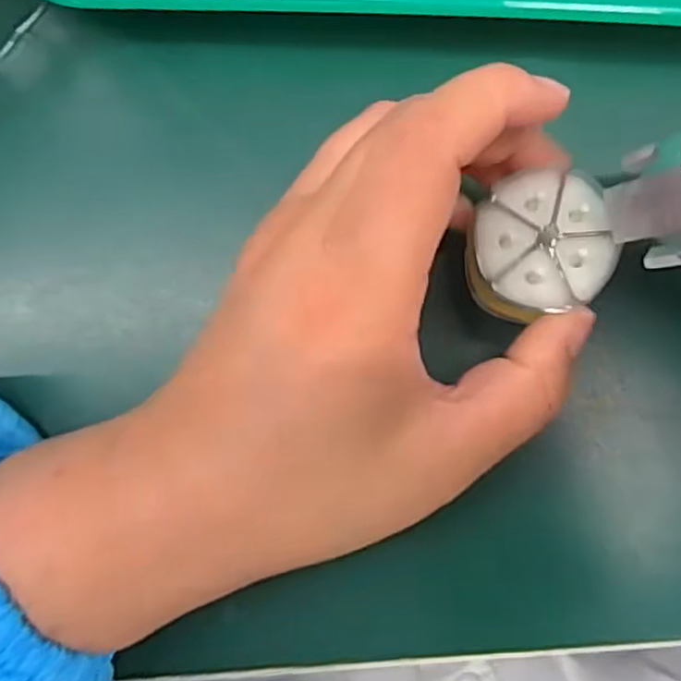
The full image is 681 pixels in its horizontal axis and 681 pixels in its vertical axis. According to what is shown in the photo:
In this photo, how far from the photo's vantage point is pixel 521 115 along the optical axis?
149 mm

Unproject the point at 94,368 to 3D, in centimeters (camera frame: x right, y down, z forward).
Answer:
(-7.9, 0.6, 25.1)

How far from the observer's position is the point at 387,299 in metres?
0.146

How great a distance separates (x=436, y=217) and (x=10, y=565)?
0.129 meters

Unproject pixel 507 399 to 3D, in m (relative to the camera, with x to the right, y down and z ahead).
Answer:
(0.042, 0.013, 0.171)

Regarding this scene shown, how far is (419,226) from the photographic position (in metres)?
0.144

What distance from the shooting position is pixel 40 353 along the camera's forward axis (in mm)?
259

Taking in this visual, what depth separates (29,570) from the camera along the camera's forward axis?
7.32 inches

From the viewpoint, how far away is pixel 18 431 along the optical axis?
0.247m

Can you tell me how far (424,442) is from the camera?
0.167m

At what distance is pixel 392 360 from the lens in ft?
0.499

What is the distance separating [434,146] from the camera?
14.1 cm

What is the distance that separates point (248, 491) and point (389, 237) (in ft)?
0.218

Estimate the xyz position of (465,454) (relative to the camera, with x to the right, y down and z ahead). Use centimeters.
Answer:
(3.1, 2.6, 17.3)
